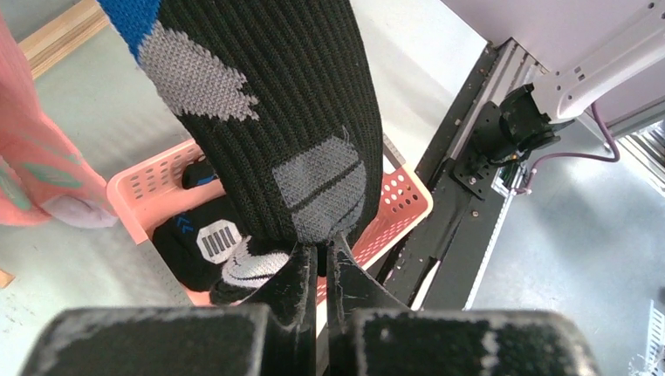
I want to know how far the spot at (x=21, y=348) is from the camera. (in centimetres) Round it. Answer in JSON.
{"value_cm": 33}
Give me the direct distance from the spot at (x=523, y=48) to the spot at (x=602, y=371). (in centimetres) Round it. Answer in JSON.
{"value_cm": 63}
Where along the depth axis is the spot at (x=602, y=371), counting from the camera? (in centimetres) Round it. Answer in JSON.
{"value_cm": 58}
